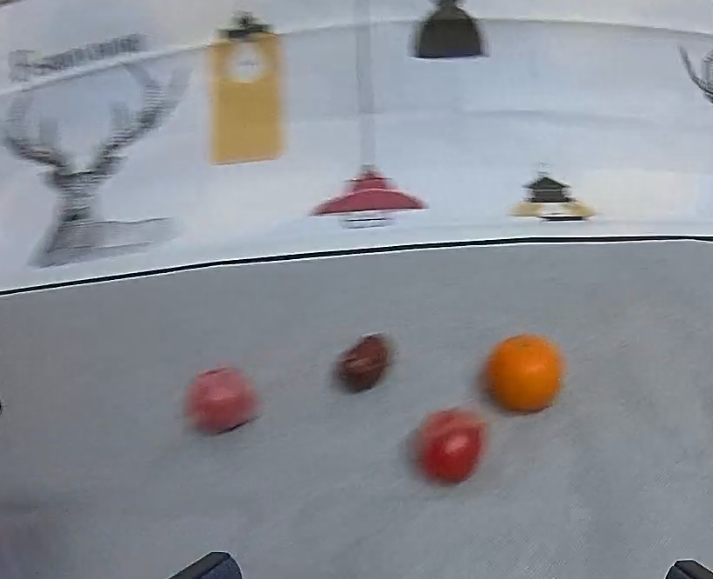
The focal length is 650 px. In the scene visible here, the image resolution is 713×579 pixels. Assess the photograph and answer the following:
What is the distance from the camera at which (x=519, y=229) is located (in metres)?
0.44

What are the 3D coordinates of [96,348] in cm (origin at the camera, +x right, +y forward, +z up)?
(-16.4, 38.7, -3.1)

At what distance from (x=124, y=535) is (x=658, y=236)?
384mm

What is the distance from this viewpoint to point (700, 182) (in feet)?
1.56

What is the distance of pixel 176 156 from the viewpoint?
1.752ft

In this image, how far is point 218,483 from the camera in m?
0.29

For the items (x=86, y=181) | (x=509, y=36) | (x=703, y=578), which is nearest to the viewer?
(x=703, y=578)

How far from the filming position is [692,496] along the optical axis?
9.54 inches

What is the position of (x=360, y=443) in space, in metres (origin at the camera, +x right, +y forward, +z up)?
(0.001, 0.296, -0.071)

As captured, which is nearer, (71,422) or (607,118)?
(71,422)

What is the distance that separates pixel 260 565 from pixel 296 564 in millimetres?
15

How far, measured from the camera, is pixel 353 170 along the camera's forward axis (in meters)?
0.51

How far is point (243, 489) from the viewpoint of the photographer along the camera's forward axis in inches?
11.07

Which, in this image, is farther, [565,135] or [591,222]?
[565,135]

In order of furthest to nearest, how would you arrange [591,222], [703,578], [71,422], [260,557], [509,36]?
1. [509,36]
2. [591,222]
3. [71,422]
4. [260,557]
5. [703,578]

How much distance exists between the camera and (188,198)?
52.2cm

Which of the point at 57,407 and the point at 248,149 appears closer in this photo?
the point at 57,407

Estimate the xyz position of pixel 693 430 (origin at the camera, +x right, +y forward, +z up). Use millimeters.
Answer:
(159, 274, -64)

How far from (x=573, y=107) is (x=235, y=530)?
41.8 cm

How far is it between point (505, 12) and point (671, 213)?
0.695ft

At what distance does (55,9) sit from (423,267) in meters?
0.41

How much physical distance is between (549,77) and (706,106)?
141 millimetres

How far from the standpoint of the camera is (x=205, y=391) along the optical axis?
31.3 centimetres
